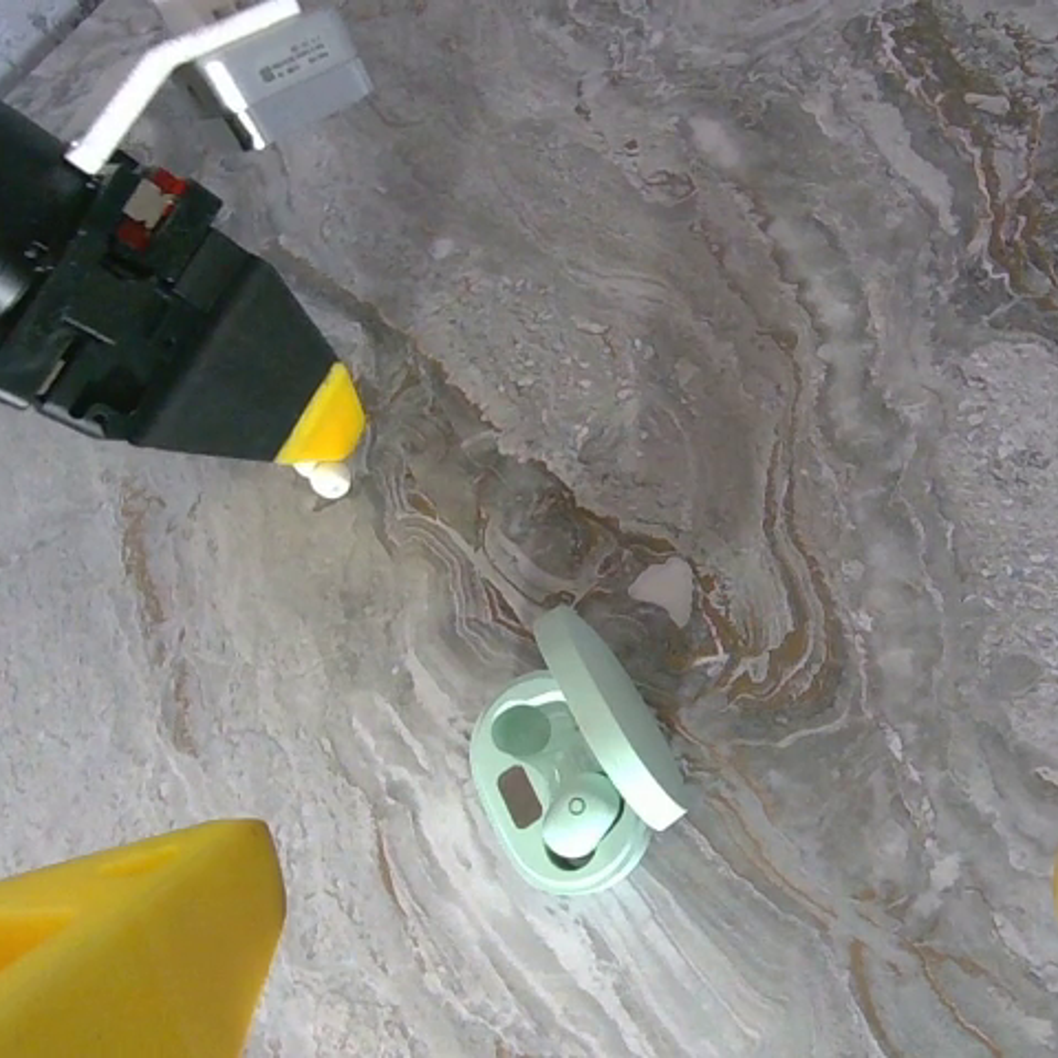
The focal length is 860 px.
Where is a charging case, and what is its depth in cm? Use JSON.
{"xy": [616, 732], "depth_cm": 18.6}
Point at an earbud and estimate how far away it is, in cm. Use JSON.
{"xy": [585, 810], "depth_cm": 20.9}
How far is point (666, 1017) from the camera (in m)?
0.208
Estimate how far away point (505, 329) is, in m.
0.315
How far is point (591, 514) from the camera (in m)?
0.272
